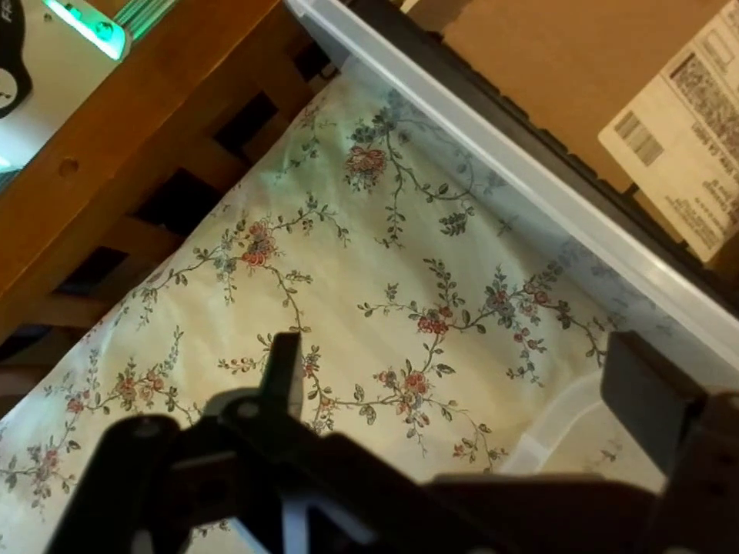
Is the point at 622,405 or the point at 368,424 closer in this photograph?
the point at 622,405

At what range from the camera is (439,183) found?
47.1 centimetres

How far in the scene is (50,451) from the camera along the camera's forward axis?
510 millimetres

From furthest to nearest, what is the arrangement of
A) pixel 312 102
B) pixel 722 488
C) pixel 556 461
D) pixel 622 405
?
pixel 312 102
pixel 556 461
pixel 622 405
pixel 722 488

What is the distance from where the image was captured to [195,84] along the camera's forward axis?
40.4cm

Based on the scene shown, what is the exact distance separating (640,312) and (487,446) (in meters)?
0.151

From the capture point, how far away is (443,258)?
466 mm

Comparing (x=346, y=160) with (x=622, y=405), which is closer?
(x=622, y=405)

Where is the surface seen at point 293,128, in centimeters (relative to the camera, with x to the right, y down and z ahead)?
(-7.0, -13.7, 52.0)

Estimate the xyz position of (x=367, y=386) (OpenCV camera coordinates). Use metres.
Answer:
(-0.002, 0.091, 0.468)

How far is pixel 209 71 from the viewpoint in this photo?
404 mm

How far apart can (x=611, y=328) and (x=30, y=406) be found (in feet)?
1.709

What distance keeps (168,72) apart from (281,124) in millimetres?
147

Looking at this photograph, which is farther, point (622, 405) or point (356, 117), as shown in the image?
point (356, 117)

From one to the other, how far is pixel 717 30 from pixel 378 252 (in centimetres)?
26.8

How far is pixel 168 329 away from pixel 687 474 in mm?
479

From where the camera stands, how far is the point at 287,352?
144 millimetres

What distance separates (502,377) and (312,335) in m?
0.160

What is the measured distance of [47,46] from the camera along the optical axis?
0.459m

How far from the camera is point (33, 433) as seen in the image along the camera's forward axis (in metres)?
0.519

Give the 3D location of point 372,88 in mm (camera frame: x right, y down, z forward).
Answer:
(3, -164, 490)

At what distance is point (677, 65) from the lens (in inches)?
12.22

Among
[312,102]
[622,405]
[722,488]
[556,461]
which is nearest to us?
[722,488]
